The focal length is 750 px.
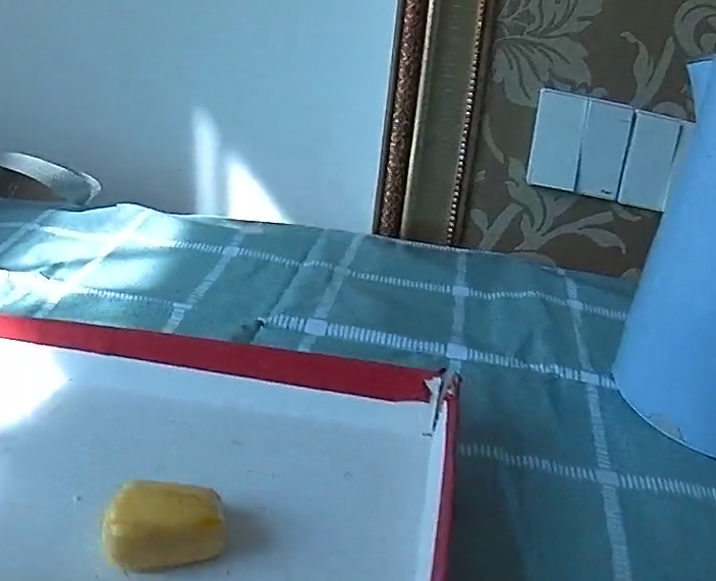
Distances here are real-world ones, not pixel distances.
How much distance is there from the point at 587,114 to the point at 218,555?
1.699 ft

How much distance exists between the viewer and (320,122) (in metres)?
0.765

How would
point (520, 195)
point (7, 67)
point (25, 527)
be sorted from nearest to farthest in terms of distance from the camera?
1. point (25, 527)
2. point (520, 195)
3. point (7, 67)

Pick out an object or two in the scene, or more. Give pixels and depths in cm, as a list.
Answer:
- box (211, 351): 38.8 cm
- yellow chunk (165, 524): 27.4 cm

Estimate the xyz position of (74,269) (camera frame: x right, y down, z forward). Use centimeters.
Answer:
(-20.6, -2.0, 53.5)

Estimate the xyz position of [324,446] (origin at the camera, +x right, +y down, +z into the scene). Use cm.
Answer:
(-1.6, 7.5, 36.5)

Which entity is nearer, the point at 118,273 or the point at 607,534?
the point at 607,534

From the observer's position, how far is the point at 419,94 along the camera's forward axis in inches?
25.92

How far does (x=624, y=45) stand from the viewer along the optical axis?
629 millimetres

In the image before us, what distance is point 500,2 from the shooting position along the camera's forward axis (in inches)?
24.77

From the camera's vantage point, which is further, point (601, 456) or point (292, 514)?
point (601, 456)

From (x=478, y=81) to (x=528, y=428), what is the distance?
355 millimetres

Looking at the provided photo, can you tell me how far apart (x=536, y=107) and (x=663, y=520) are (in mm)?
416

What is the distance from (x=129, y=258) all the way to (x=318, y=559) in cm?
33.5

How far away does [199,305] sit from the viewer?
1.645 ft

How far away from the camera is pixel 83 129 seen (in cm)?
80.4

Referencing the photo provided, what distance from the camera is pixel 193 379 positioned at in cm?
38.9

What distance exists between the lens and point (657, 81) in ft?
2.090
